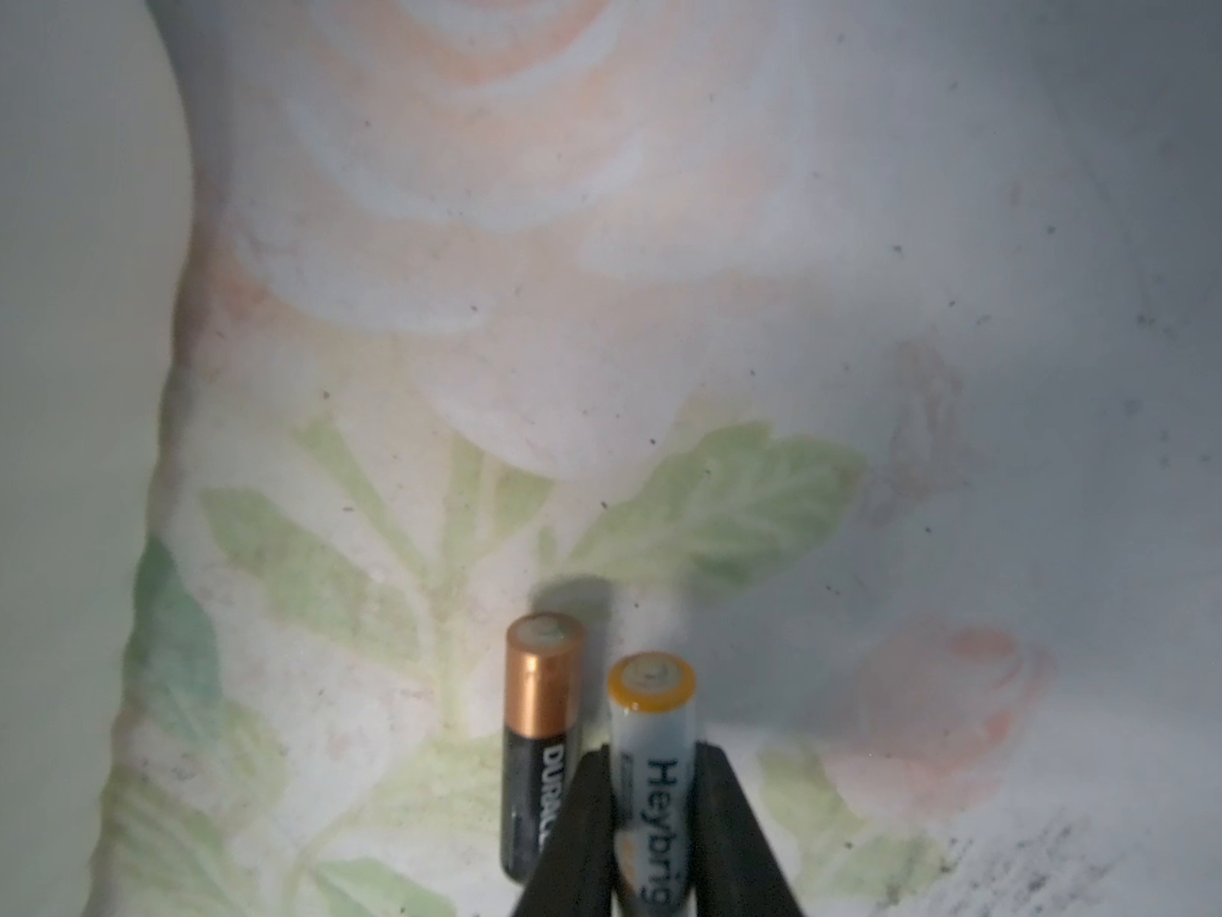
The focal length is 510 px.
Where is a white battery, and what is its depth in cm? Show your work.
Location: (651, 679)
Endpoints: (612, 785), (691, 783)
Size in pixels = √((691 − 612)² + (785 − 783)²) = 79 px
Actual size ≈ 1.2 cm
Depth = focal length × actual size ÷ size in pixels = 510 × 1.2 ÷ 79 = 7.7 cm
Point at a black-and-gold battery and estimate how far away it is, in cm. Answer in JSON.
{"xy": [544, 638], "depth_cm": 9.1}
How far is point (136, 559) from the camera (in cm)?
8.9
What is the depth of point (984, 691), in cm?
10.6
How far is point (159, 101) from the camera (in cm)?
7.3
